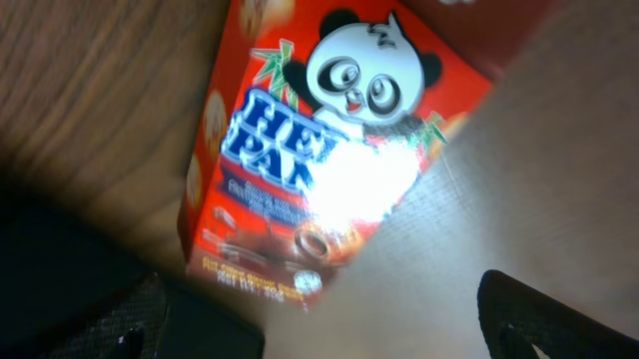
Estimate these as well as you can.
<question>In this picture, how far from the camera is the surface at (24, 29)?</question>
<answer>0.121 meters.</answer>
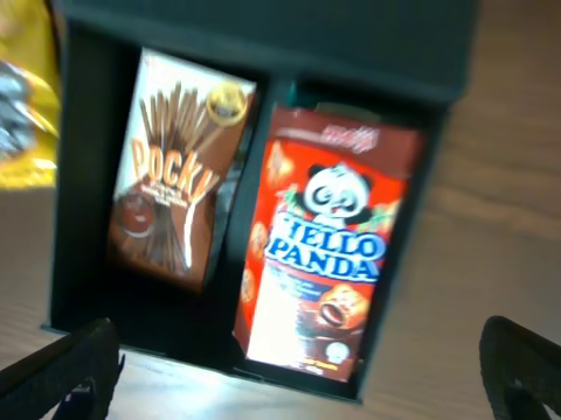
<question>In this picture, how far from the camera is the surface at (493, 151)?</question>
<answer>0.254 meters.</answer>
